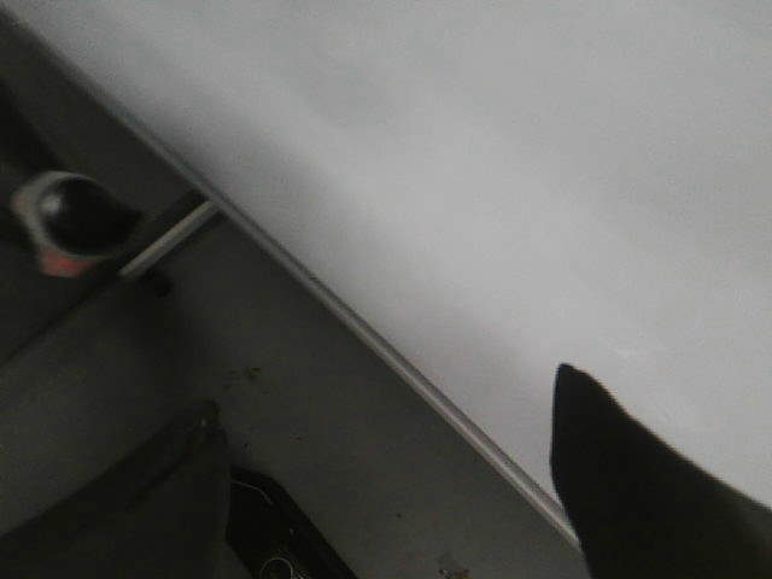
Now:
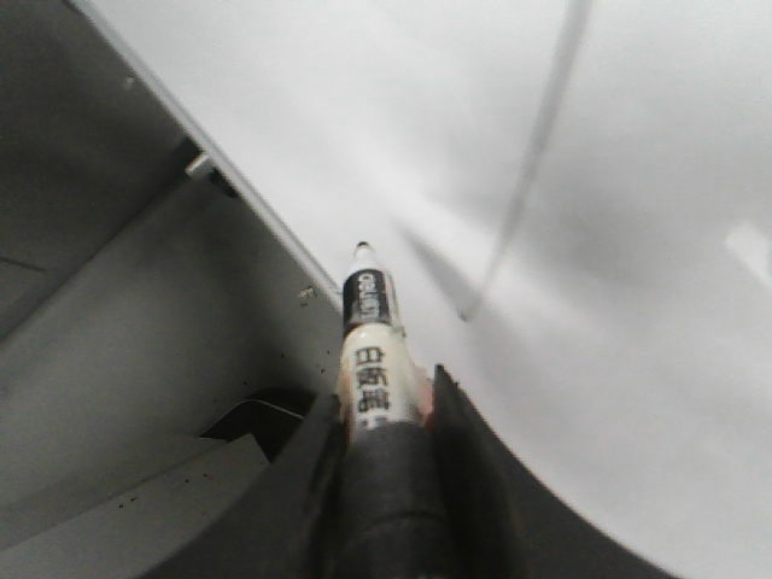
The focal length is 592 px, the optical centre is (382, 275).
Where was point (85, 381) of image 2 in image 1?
out of view
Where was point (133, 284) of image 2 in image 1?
[54, 380]
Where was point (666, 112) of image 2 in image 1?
[484, 139]
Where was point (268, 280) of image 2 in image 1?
[192, 372]
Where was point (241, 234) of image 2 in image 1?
[168, 332]
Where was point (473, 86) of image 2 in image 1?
[408, 138]
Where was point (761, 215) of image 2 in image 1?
[519, 174]
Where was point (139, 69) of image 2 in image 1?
[167, 156]
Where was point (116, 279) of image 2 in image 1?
[36, 376]
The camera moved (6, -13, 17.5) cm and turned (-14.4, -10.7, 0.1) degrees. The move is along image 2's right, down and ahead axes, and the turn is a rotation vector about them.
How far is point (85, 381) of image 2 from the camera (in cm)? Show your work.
Match in image 1: out of view, so can't triangulate
Depth by eye ≈ 118.4 cm
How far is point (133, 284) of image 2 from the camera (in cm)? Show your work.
Match in image 1: (54, 380)
Lens distortion: small
Without the rotation = (54, 380) rotated by (14.4, 10.7, -0.1) degrees = (190, 228)
Shift in x = 190 - 133 = 57 px
Pixels from centre = 190 - 382 = -192 px
Depth = (focal length · move right - pixels from centre · move ahead) / shift = (592 · 6 - (-192) · 17.5) / 57 = (3552 - (-3360)) / 57 = 6912 / 57 = 121.3 cm
